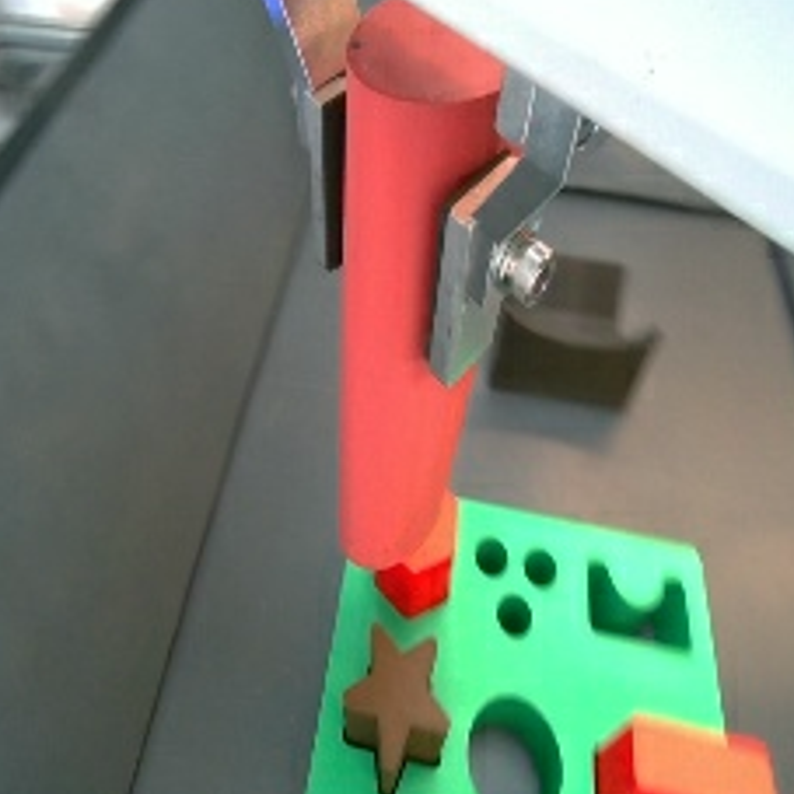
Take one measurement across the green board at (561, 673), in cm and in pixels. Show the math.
Real size: about 23.1 cm
Endpoints: (330, 673), (715, 673)
Size in pixels = 715 - 330 = 385 px
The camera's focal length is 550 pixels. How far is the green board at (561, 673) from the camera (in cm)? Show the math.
Distance = focal length * real size / size in pixels = 550 * 23.1 / 385 = 33.0 cm
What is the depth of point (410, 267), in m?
0.152
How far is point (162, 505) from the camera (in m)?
0.398
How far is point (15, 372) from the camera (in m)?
0.341
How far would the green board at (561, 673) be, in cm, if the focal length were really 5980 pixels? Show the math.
Distance = focal length * real size / size in pixels = 5980 * 23.1 / 385 = 358.8 cm
